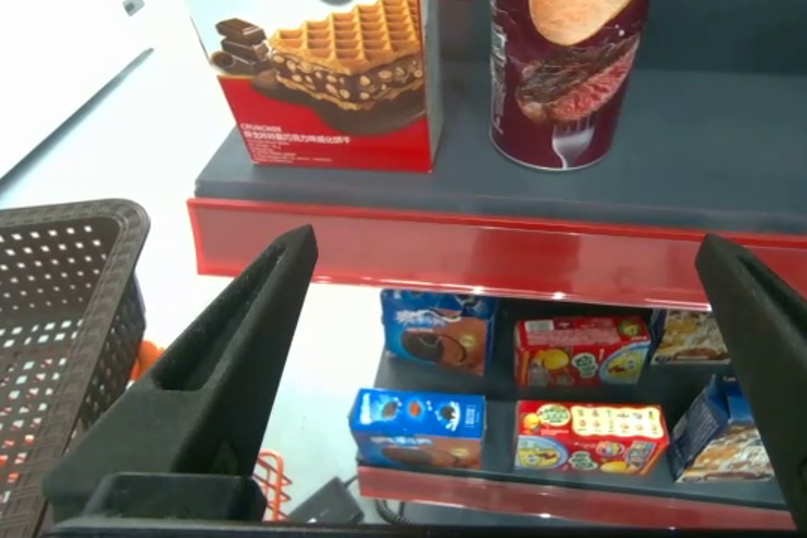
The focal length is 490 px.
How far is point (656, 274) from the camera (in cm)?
23.1
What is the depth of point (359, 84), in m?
0.213
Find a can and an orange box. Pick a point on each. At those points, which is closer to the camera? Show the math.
Can: at (565, 42), depth ≈ 19.5 cm
Orange box: at (605, 438), depth ≈ 46.8 cm
Depths: 19.5 < 46.8
Closer to the camera: can
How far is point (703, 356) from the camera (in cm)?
58.4
